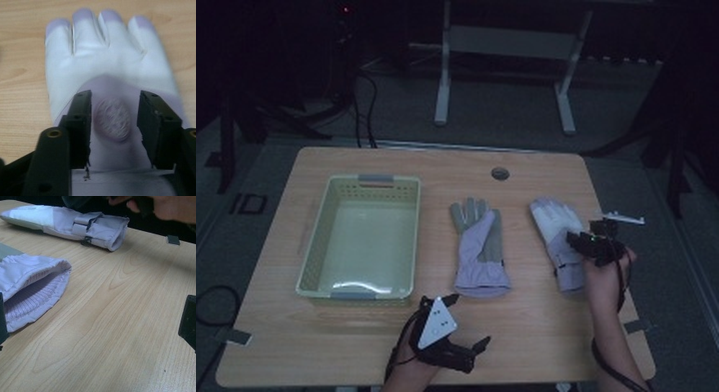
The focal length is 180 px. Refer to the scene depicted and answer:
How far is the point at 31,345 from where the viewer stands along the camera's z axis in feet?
0.469

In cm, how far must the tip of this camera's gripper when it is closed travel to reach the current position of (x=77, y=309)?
7.2

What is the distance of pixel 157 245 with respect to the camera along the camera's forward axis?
34.6 cm

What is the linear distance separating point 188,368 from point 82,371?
0.084 meters

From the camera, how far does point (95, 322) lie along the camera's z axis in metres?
0.173

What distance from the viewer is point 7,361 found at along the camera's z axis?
0.420 ft

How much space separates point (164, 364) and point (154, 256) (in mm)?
201

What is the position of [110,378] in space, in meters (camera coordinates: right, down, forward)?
(0.009, 0.062, 0.132)

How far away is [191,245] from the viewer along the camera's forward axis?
1.188 ft

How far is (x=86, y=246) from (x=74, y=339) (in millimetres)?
201

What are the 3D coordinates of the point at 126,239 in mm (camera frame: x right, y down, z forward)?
(55, -106, 354)

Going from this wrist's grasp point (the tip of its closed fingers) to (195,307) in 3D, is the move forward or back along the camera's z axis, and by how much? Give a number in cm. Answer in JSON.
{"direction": "back", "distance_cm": 2.8}

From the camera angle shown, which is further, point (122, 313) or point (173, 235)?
point (173, 235)

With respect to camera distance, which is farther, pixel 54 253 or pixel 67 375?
pixel 54 253

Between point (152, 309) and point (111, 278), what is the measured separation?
6.9 centimetres

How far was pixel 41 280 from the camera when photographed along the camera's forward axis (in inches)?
7.33

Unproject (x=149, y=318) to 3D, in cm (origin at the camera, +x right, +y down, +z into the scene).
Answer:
(5.2, 2.5, 18.8)

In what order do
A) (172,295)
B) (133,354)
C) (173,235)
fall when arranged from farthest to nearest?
(173,235) → (172,295) → (133,354)

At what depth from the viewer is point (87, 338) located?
0.157 m

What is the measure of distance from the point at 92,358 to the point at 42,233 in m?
0.278

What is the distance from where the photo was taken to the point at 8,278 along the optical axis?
0.153 m

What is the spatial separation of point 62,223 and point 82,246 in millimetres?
58

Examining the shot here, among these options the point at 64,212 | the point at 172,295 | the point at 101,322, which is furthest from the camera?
the point at 64,212

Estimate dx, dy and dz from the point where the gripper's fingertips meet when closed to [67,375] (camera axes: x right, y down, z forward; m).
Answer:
(-0.018, 0.052, 0.014)

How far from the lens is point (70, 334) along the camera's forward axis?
158mm

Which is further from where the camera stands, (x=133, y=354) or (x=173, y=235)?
(x=173, y=235)

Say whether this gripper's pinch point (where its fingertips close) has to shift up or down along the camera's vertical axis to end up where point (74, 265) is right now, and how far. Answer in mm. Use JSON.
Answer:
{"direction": "up", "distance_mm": 50}
